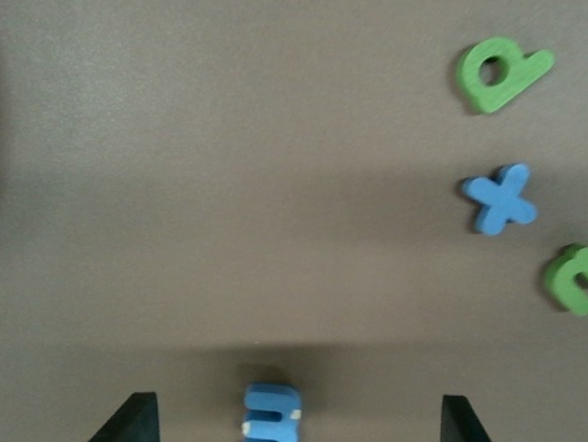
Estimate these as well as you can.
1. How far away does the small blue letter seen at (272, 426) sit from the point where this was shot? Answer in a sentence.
The small blue letter seen at (272, 426) appears at a camera distance of 20.5 cm.
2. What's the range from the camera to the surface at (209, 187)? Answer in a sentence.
The estimated depth of the surface at (209, 187) from the camera is 19.4 cm.
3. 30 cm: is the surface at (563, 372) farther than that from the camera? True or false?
False.
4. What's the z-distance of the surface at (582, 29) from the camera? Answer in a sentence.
The distance between the lens and the surface at (582, 29) is 18.1 cm.
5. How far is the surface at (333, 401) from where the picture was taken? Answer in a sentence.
The depth of the surface at (333, 401) is 20.8 cm.
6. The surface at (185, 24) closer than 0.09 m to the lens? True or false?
False.
